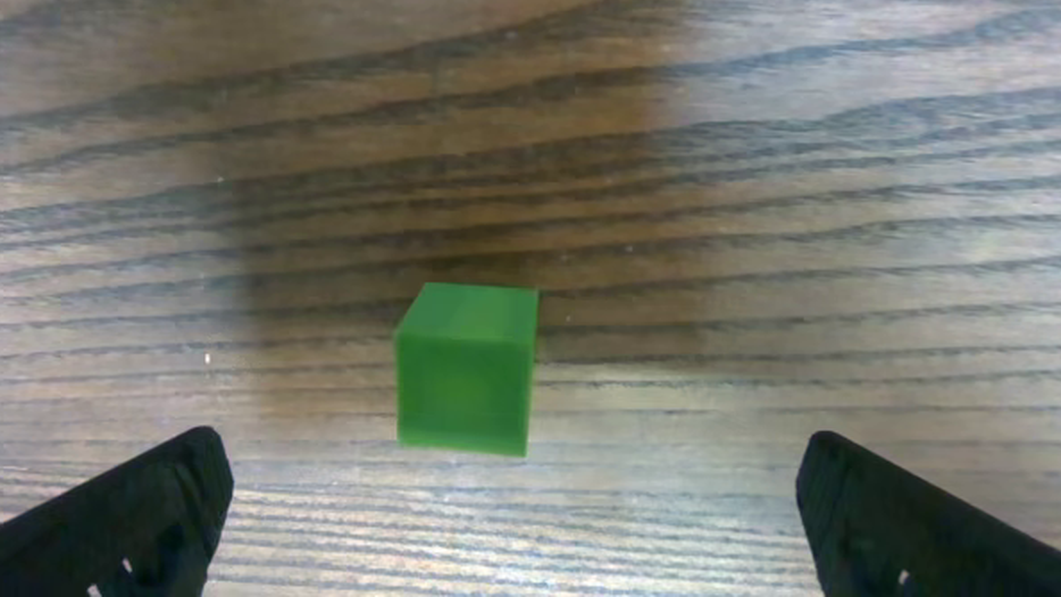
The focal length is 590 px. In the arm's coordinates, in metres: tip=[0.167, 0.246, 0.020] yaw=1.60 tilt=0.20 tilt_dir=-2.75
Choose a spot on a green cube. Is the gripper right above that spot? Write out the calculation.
Green cube: pixel (467, 369)
Going straight down, the gripper lands at: (522, 424)
Gap right in the picture ≈ -0.011 m
Gap up in the picture ≈ 0.010 m
Picture right, in the arm's axes = (cos(yaw), sin(yaw)) = (cos(1.60), sin(1.60)) = (-0.029, 1.000)
Picture up, in the arm's axes = (-sin(yaw), cos(yaw)) = (-1.000, -0.029)
Move = gap right × picture right + gap up × picture up = -0.011 × (-0.029, 1.000) + 0.010 × (-1.000, -0.029) = (-0.010, -0.011) m
Goal = tip + move = (0.167, 0.246) + (-0.010, -0.011) = (0.157, 0.235) m
Distance to move = √((-0.010)² + (-0.011)²) = 0.015 m
Lined up (within 0.02 m)? 0.015 < 0.02, so yes
